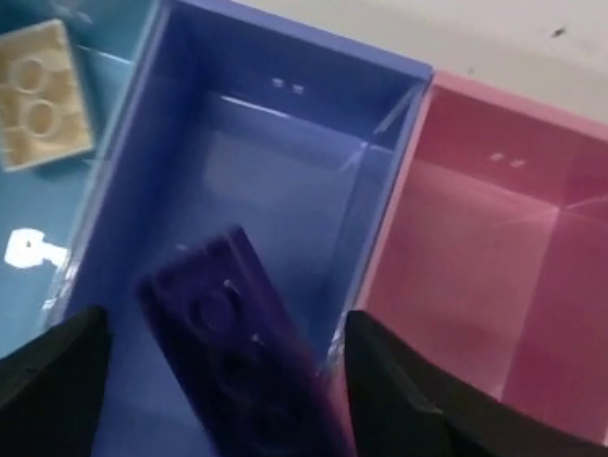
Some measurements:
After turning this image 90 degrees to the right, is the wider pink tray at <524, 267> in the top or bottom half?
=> Bottom
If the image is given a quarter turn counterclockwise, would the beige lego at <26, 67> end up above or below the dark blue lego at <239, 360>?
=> Below
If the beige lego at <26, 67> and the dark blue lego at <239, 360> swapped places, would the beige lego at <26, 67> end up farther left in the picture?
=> No
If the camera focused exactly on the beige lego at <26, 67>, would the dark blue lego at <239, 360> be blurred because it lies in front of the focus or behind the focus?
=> In front of the focus
